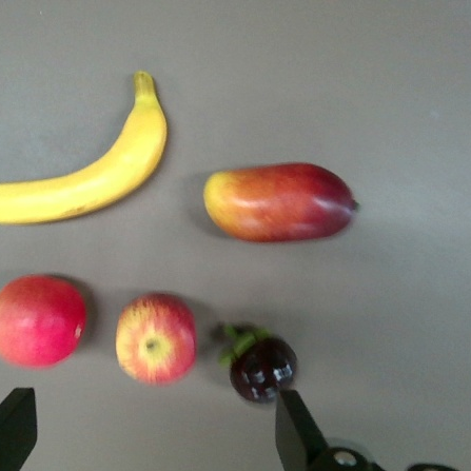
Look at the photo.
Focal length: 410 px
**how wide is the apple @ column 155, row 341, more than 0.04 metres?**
Yes

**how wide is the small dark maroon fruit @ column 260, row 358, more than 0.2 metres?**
No

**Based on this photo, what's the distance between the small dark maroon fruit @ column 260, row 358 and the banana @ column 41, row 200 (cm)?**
22.3 centimetres

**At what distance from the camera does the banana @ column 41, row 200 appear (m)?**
0.334 metres

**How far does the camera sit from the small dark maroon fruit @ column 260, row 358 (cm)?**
34.0 centimetres

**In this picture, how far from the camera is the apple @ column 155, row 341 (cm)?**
32.0 centimetres

